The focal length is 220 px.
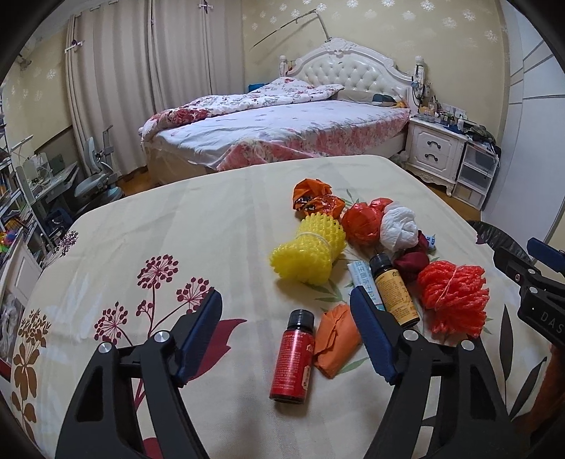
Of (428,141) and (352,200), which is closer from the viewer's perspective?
(352,200)

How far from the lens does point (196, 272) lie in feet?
0.713

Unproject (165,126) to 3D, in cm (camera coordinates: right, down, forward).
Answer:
(-75.1, -69.1, 107.1)

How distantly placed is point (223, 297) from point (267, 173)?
26.5 cm

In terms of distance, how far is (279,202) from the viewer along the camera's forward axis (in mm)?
312

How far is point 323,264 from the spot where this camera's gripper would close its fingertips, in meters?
0.053

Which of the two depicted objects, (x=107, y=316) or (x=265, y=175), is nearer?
(x=107, y=316)

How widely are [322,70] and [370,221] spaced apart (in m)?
2.660

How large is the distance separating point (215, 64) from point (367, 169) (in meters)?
3.073

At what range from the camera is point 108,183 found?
1.595 m

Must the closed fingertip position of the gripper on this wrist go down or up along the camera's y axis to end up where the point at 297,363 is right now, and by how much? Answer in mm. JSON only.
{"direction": "down", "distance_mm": 48}

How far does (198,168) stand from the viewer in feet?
2.492

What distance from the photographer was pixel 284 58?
2239 mm

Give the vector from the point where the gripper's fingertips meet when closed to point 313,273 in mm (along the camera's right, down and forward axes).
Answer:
(23, -5, 46)

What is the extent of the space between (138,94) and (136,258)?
274.9 cm

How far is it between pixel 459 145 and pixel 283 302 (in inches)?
74.80

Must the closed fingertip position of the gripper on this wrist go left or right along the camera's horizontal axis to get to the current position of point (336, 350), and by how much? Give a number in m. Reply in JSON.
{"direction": "right", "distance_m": 0.037}

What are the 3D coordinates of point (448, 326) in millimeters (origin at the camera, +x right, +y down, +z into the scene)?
(137, 75, 132)

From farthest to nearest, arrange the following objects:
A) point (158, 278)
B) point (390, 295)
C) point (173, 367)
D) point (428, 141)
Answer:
point (428, 141) > point (158, 278) > point (390, 295) > point (173, 367)

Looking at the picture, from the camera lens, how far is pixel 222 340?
0.158 meters

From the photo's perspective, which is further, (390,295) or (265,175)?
(265,175)

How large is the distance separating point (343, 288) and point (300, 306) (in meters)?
0.044

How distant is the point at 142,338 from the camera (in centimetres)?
15.3

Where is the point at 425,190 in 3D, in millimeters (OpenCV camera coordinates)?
(249, -83, 323)

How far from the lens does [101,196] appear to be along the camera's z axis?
1.579 m

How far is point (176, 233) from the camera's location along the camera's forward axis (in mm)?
270

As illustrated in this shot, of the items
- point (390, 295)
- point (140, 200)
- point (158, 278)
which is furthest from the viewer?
point (140, 200)
